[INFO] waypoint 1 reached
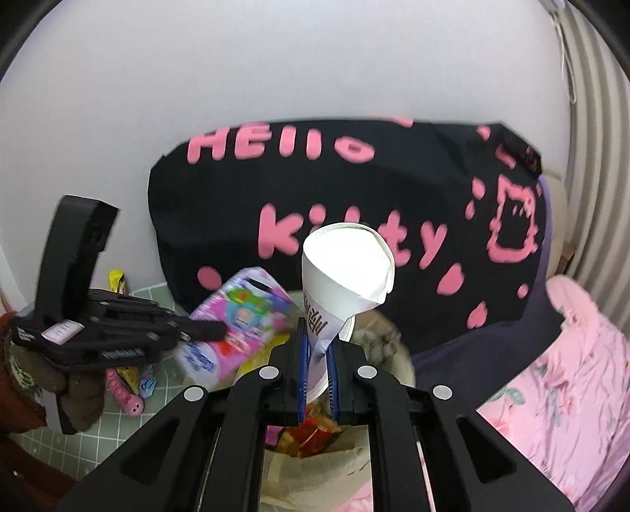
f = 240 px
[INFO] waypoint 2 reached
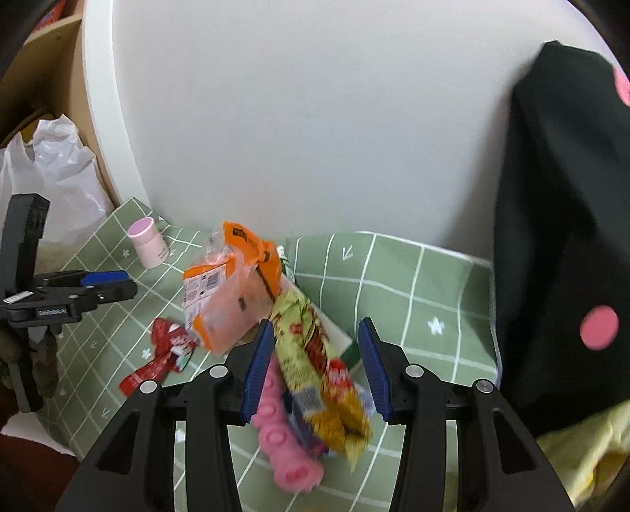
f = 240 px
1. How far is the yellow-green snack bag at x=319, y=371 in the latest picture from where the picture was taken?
15.0 cm
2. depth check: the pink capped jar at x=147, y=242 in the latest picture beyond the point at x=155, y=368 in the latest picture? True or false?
true
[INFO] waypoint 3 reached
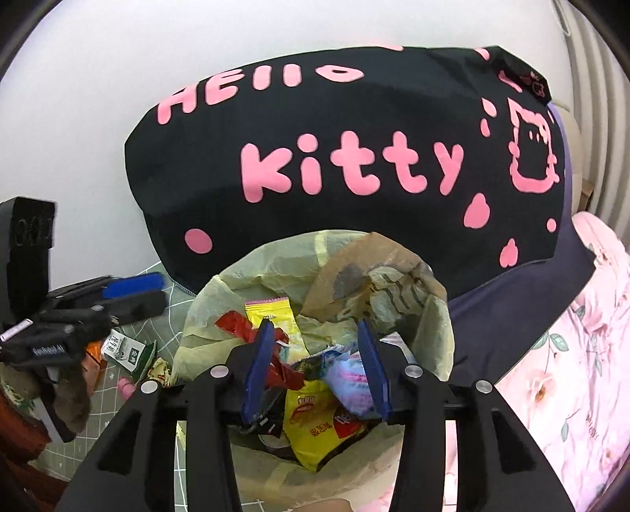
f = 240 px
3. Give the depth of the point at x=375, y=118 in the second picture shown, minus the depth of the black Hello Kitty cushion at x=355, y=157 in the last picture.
-6.8 cm
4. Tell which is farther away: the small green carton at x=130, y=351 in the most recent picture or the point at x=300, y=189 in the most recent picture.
the small green carton at x=130, y=351 in the most recent picture
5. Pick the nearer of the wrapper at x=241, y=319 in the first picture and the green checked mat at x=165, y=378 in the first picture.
the wrapper
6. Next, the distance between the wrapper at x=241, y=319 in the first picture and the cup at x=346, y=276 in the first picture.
13.5 cm
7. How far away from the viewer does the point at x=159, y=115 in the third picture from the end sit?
26.6 cm
